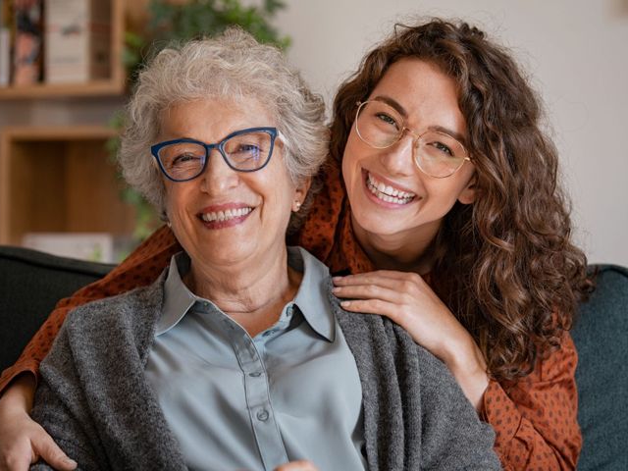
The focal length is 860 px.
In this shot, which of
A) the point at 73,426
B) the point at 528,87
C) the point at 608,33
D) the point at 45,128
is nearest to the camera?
the point at 73,426

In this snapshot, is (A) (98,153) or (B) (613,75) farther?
(A) (98,153)

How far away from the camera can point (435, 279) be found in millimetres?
1848

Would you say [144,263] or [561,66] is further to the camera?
[561,66]

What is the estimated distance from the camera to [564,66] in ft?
9.17

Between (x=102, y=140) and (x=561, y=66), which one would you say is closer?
(x=561, y=66)

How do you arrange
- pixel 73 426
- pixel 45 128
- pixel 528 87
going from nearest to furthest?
pixel 73 426 → pixel 528 87 → pixel 45 128

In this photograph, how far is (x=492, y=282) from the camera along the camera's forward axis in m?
1.69

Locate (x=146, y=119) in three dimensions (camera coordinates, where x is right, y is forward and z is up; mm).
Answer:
(-314, 1608, 218)

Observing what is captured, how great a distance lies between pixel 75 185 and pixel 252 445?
255 centimetres

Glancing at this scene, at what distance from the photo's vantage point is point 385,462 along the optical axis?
4.73 feet

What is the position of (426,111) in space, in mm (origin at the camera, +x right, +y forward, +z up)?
(216, 1652, 239)

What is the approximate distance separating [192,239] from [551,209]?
73 cm

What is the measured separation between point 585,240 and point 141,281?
61.9 inches

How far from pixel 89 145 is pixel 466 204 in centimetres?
232

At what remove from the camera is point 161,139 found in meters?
1.59

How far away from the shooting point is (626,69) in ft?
8.97

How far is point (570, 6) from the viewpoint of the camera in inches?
110

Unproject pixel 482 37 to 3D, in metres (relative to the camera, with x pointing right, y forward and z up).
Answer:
(0.34, 1.75, 0.40)

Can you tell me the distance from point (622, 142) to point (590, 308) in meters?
1.11

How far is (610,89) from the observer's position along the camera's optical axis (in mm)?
2754

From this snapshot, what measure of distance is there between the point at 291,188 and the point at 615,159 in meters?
1.51

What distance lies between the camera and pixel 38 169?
3.63 m
